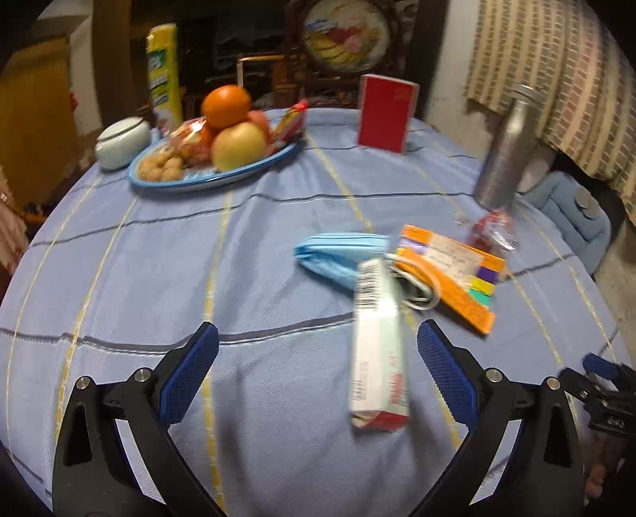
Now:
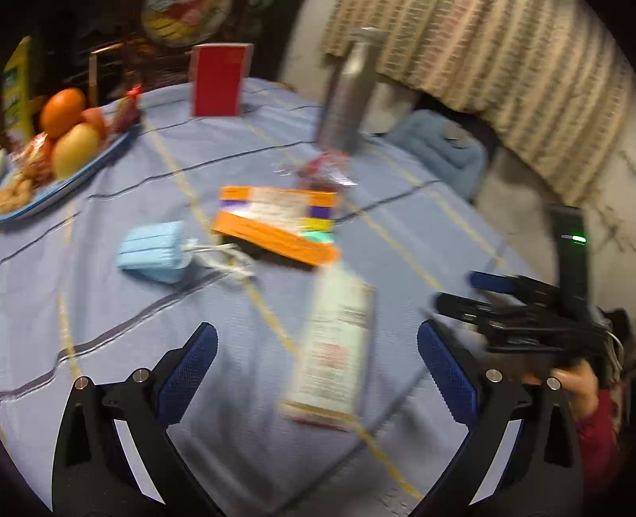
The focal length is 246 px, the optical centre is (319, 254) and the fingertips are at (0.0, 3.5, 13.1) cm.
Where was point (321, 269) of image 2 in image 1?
[477, 330]
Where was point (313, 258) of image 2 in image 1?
[474, 318]
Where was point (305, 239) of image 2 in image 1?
[470, 296]
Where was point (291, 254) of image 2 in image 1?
[456, 307]
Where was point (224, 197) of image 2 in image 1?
[405, 235]
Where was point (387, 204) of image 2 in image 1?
[534, 272]
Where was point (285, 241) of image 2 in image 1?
[454, 293]
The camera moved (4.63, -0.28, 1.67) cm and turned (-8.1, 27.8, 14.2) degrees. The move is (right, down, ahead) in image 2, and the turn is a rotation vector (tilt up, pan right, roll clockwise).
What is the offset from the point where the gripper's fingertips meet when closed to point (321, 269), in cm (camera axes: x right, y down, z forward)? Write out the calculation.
In image 1: (477, 330)
Lens distortion: too large to triangulate
Estimated depth: about 19.5 cm
Right of the camera = (x - centre x) * depth / focal length = (321 - 319) * 19.5 / 246 = 0.2 cm
Down from the camera = (y - centre y) * depth / focal length = (269 - 254) * 19.5 / 246 = 1.2 cm
From the fingertips = (right, down, depth) - fingertips = (0.2, 1.2, 19.5) - (0.0, 3.5, 13.1) = (0.2, -2.3, 6.4) cm
Between the fingers? no
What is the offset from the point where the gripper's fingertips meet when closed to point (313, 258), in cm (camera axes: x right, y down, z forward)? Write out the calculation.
In image 1: (474, 318)
Lens distortion: too large to triangulate
Estimated depth: about 19.8 cm
Right of the camera = (x - centre x) * depth / focal length = (313 - 319) * 19.8 / 246 = -0.5 cm
Down from the camera = (y - centre y) * depth / focal length = (258 - 254) * 19.8 / 246 = 0.3 cm
From the fingertips = (right, down, depth) - fingertips = (-0.5, 0.3, 19.8) - (0.0, 3.5, 13.1) = (-0.5, -3.2, 6.7) cm
Between the fingers? no
